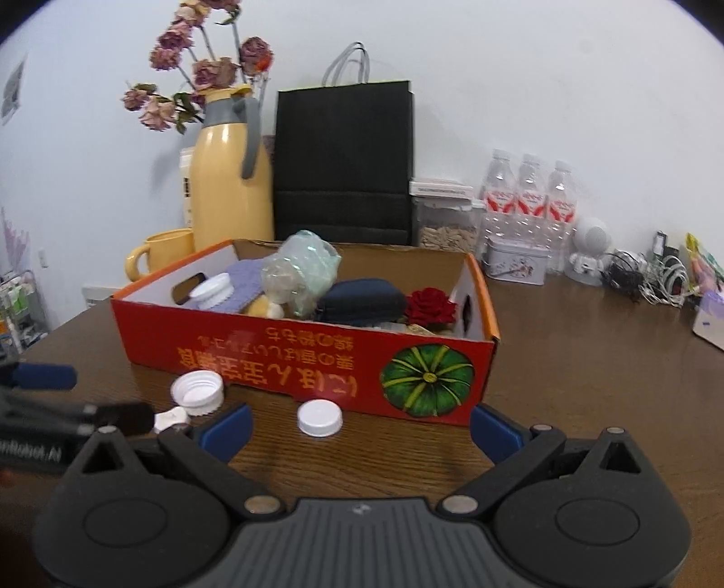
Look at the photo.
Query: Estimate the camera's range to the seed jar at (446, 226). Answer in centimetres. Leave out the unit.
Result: 51.9
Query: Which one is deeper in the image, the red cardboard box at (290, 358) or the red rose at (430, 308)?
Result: red rose
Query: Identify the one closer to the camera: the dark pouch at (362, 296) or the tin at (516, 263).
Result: dark pouch
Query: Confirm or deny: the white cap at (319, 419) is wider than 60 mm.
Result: Nope
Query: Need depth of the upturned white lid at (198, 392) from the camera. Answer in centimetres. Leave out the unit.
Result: 22.2
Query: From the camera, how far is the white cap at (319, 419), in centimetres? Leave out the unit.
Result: 21.4
